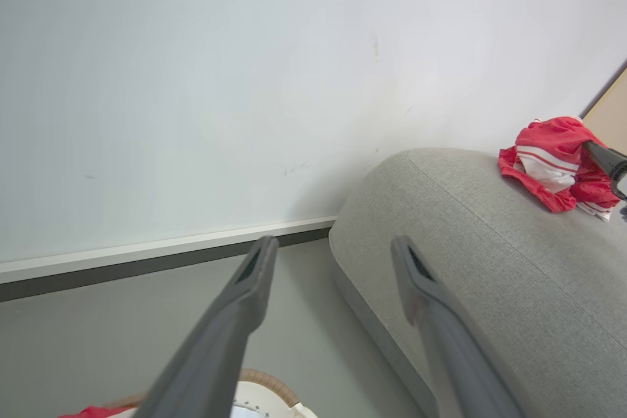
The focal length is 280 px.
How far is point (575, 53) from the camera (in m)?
0.793
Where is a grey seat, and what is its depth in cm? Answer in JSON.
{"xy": [572, 283], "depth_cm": 30.5}
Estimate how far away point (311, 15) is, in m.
0.355
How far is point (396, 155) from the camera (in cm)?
46.9
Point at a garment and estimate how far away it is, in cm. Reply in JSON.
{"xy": [549, 161], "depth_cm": 38.5}
